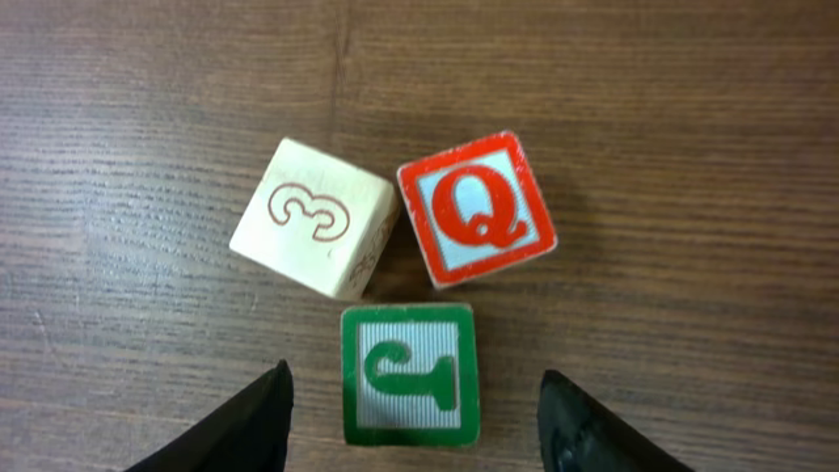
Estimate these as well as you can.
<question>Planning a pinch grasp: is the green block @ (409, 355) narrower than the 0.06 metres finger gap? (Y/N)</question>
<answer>Y</answer>
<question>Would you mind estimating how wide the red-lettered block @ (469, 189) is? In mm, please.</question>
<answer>30 millimetres</answer>
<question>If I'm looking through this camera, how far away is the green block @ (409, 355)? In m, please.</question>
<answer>0.094 metres</answer>
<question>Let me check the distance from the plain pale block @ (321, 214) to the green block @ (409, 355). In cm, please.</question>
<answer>3.8 centimetres</answer>
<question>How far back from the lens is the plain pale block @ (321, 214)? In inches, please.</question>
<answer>3.9 inches</answer>
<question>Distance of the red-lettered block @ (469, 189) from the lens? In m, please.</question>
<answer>0.098 metres</answer>
